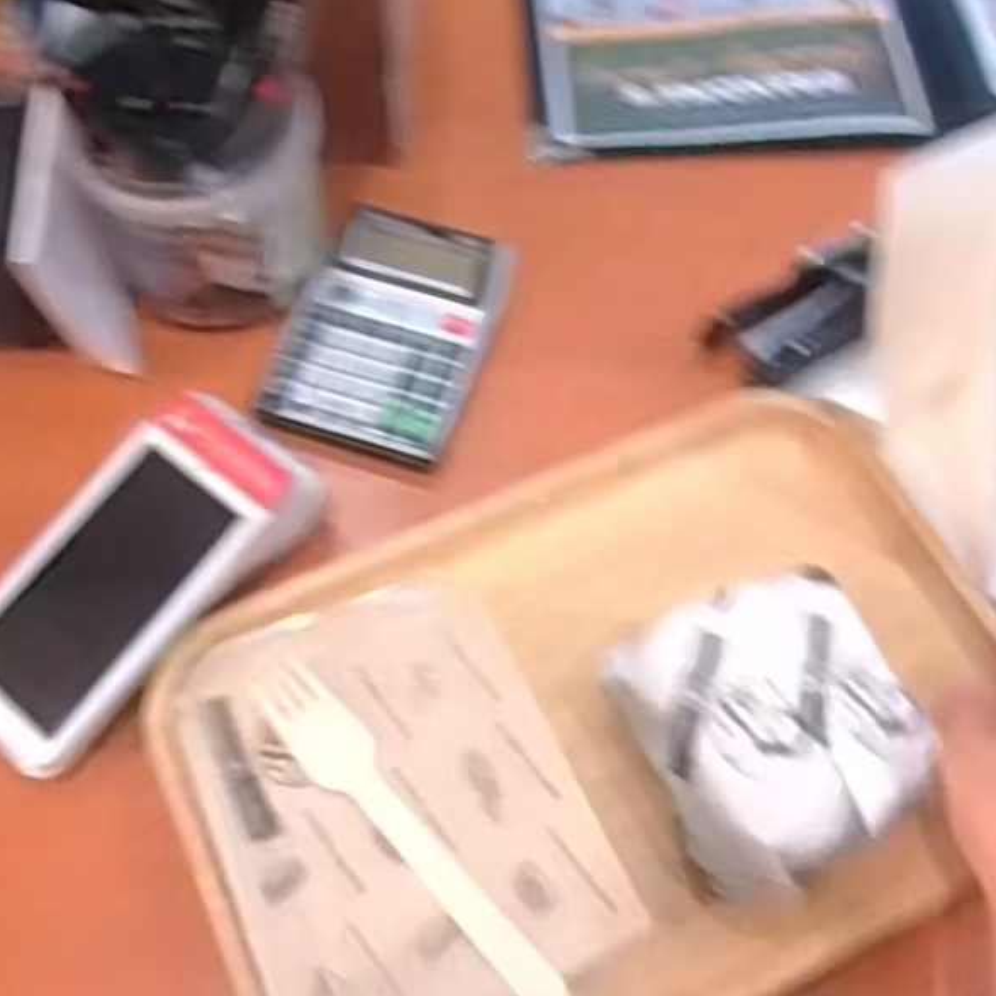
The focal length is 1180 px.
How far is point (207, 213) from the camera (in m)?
0.523
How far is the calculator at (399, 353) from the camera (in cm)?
59.0
